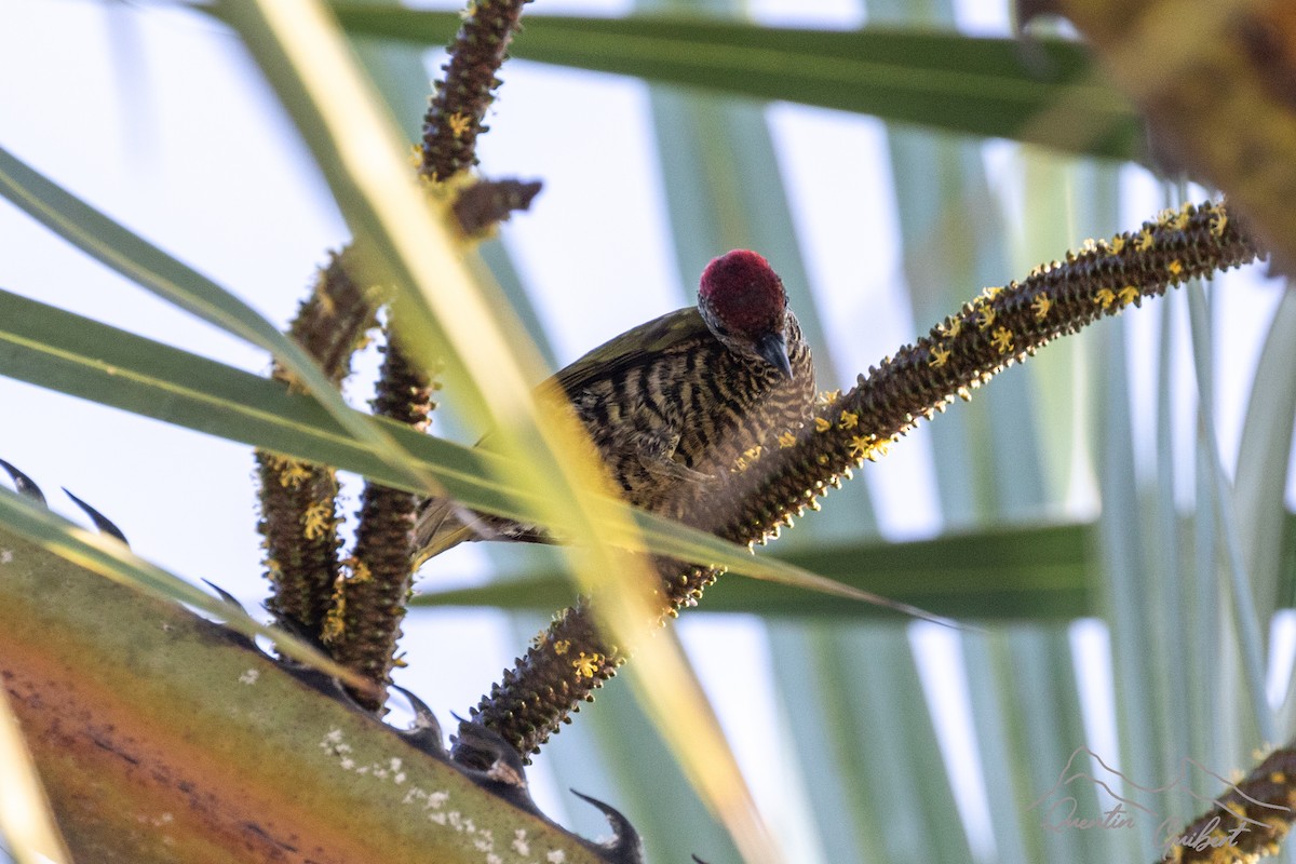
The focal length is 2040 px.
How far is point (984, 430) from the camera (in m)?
0.489
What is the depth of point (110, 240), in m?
0.282
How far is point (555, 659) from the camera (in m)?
0.346
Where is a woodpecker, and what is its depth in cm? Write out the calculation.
Position in the image: (675, 402)
Opposite edges: (419, 561), (796, 320)
Apparent span = √((796 - 419)² + (561 - 320)²) = 447 px
Actual span ≈ 13.0 cm
Distance from the camera = focal length × actual span / apparent span = 2040 × 13.0 / 447 = 59.3 cm
